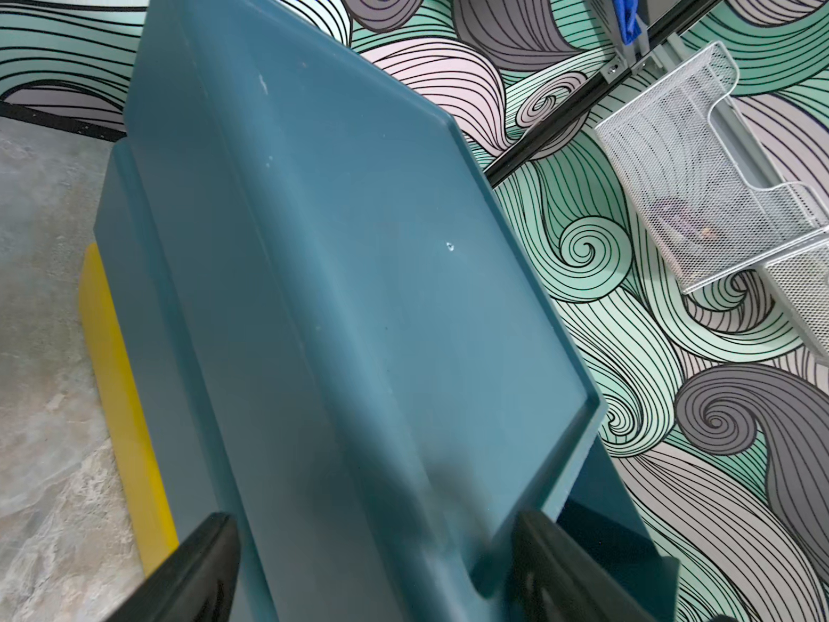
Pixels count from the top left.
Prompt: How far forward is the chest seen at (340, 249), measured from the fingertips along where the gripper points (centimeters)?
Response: Along the gripper's pointing direction, the chest seen at (340, 249) lies ahead of the fingertips by 5.1 cm.

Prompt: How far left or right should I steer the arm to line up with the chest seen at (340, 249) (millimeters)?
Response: Compared with the fingertips, the chest seen at (340, 249) sits off to the side by 12 mm left.

